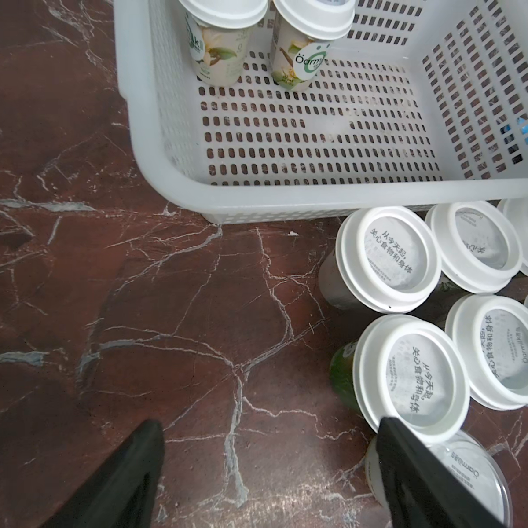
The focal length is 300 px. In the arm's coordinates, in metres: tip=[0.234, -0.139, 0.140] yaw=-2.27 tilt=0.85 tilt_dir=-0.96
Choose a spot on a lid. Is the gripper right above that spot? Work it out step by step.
Lid: pixel (412, 375)
Where the gripper would land: (218, 399)
Error right in the image ~ 0.108 m
Error up in the image ~ 0.014 m
Image right, in the arm's axes = (cos(yaw), sin(yaw)) = (cos(-2.27), sin(-2.27)) = (-0.644, -0.765)
Image up, in the arm's axes = (-sin(yaw), cos(yaw)) = (0.765, -0.644)
Move = error right * image right + error up * image up = 0.108 * (-0.644, -0.765) + 0.014 * (0.765, -0.644) = (-0.059, -0.092) m
Goal = tip + move = (0.234, -0.139) + (-0.059, -0.092) = (0.175, -0.231) m
Length of the move = sqrt((-0.059)**2 + (-0.092)**2) = 0.109 m
Lined up (within 0.02 m)? 0.109 >= 0.02, so no
